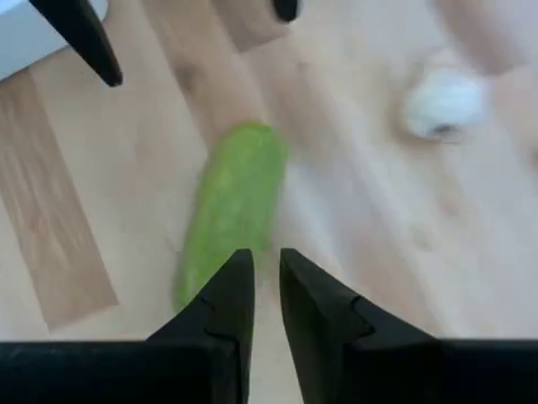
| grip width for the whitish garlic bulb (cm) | 4.4 |
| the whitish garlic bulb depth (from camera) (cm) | 19.1 |
